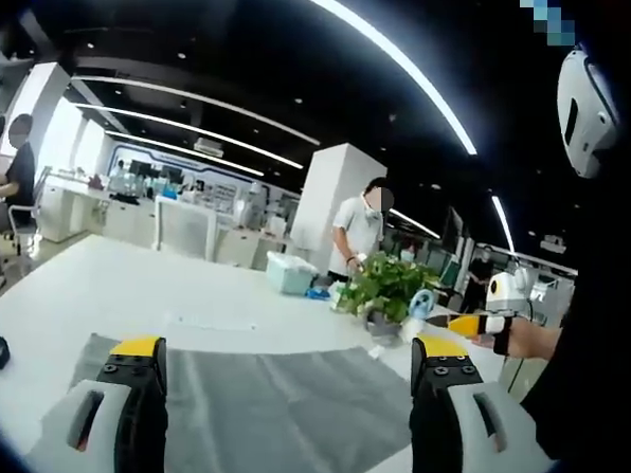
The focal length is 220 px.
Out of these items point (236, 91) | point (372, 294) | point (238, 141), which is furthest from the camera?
point (238, 141)

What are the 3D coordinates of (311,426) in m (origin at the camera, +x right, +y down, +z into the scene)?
(0.002, 0.304, 0.263)

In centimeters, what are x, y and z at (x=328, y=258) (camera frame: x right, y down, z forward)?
(21.0, 35.2, 356.2)

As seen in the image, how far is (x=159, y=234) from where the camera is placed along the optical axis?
3.724 feet

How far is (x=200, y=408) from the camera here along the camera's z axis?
0.737 feet

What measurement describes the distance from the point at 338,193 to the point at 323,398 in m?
3.386

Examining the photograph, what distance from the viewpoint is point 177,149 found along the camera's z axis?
5258mm

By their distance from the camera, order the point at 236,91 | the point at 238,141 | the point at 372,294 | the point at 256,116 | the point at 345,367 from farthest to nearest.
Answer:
the point at 238,141, the point at 256,116, the point at 236,91, the point at 372,294, the point at 345,367

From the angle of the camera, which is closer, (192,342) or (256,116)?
(192,342)

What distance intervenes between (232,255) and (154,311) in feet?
7.810

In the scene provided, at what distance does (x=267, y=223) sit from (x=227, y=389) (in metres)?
3.615

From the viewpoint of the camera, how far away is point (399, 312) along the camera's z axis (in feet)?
2.390

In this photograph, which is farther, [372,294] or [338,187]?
[338,187]

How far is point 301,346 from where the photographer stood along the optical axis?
53.8cm

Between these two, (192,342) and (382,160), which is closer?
(192,342)

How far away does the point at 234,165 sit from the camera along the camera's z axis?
6.101 meters

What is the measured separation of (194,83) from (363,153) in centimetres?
315.0

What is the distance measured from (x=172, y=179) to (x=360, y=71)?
17.068ft

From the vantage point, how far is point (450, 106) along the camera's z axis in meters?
1.578

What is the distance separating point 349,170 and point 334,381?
3.533 meters

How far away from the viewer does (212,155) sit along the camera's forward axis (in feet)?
18.641

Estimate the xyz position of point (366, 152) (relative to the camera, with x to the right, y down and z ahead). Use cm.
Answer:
(94.2, -149.8, 378.1)

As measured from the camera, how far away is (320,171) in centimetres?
400.5
